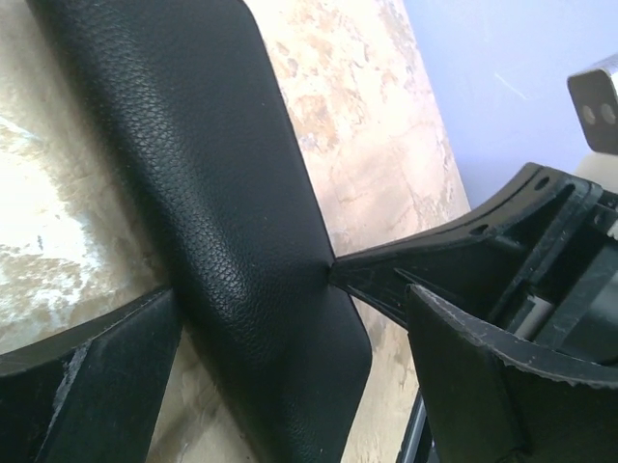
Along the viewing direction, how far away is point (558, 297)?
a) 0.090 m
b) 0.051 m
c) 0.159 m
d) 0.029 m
c
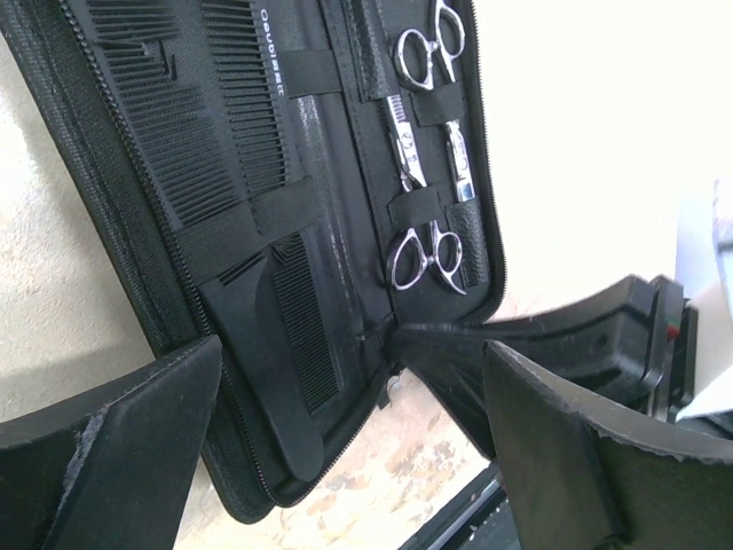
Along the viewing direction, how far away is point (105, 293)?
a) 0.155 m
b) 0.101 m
a
